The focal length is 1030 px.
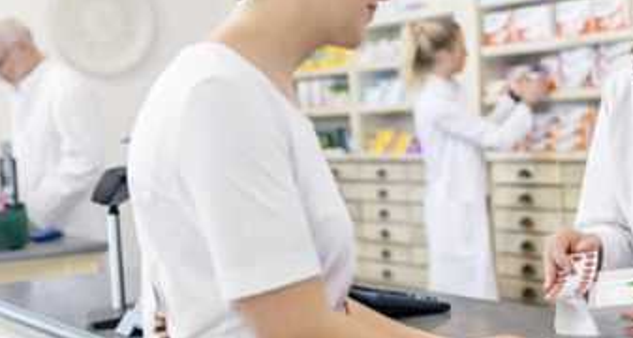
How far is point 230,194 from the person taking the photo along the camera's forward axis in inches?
44.7

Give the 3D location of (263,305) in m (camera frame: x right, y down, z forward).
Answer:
(-0.06, 0.15, 1.16)

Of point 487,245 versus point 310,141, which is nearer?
point 310,141

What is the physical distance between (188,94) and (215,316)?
0.27 meters

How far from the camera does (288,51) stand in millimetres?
1289

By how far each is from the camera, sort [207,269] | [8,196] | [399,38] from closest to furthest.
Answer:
[207,269], [8,196], [399,38]

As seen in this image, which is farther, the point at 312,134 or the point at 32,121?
the point at 32,121

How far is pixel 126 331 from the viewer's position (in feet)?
7.17

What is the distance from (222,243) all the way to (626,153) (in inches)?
45.8

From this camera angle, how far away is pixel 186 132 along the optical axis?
116 centimetres

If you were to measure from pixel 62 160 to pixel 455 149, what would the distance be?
77.2 inches

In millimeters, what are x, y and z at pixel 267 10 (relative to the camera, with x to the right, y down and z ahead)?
(-61, -197, 1275)

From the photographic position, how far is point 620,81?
6.84 feet

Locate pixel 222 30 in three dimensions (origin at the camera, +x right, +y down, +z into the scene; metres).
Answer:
(-0.12, -0.17, 1.28)

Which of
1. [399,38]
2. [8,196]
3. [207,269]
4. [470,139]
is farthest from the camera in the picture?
[399,38]

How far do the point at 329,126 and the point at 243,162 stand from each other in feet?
19.7

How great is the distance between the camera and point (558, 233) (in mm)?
1989

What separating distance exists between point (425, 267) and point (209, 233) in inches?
197

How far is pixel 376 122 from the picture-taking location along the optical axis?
668cm

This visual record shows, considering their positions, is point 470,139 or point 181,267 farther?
point 470,139

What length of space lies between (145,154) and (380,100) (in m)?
5.22

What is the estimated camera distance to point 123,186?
250 cm

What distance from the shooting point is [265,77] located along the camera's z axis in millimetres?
1236
